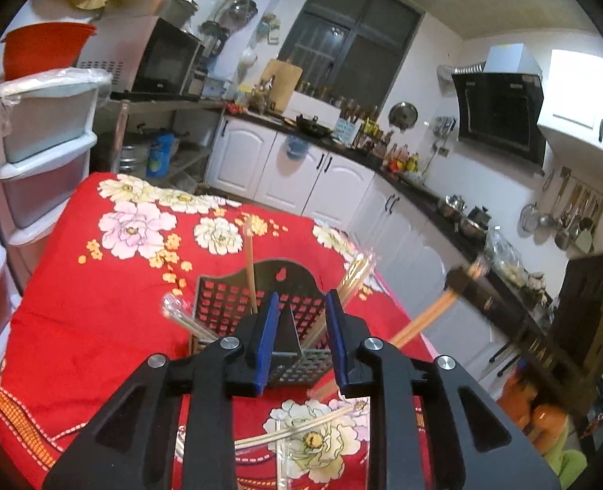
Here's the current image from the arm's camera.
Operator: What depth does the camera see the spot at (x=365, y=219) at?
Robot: 178.6 cm.
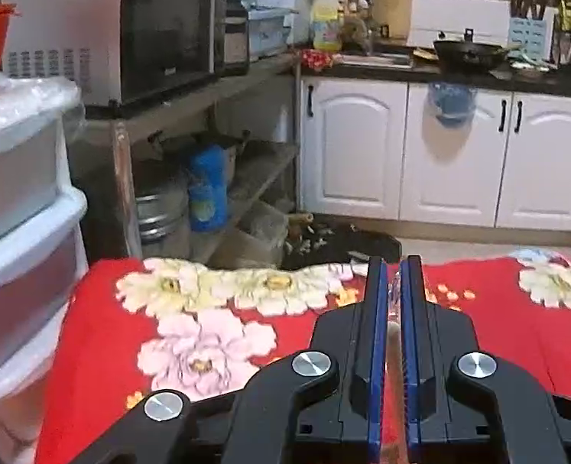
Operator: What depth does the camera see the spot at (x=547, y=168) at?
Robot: 165.9 cm.
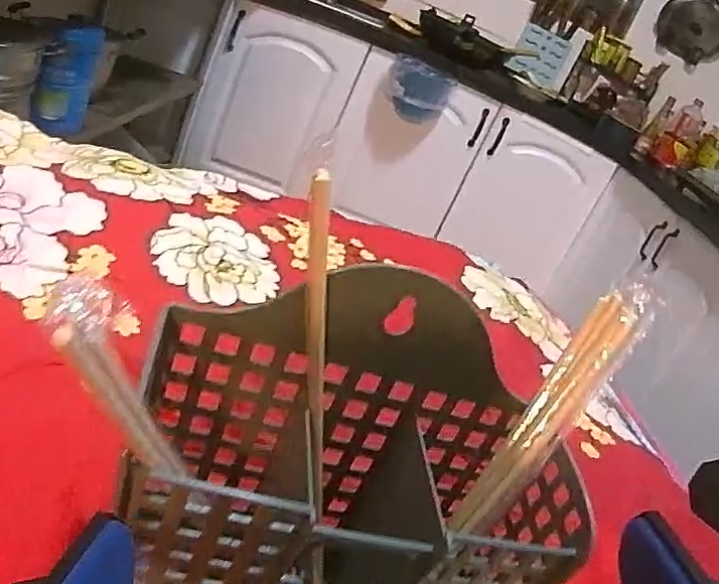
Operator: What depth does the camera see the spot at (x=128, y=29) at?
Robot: 163.3 cm.
